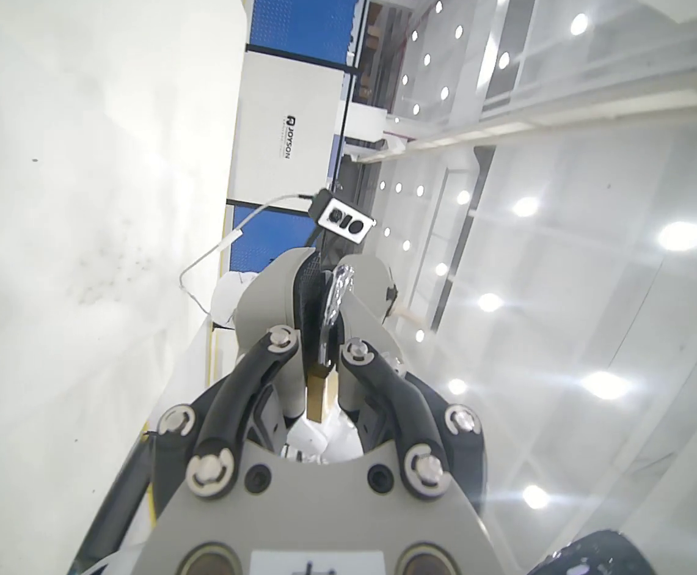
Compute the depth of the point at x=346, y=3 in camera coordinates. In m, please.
2.34 m
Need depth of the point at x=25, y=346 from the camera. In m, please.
0.15 m
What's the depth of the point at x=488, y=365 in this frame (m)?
9.21 m
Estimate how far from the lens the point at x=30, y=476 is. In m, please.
0.17 m
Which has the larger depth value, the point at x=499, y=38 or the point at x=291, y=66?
The point at x=499, y=38
